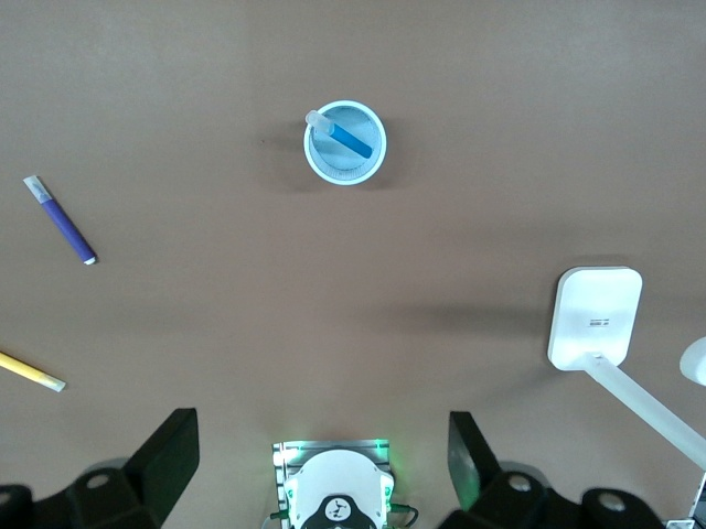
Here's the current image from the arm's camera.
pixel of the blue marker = [344, 135]
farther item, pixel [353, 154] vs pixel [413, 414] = pixel [413, 414]
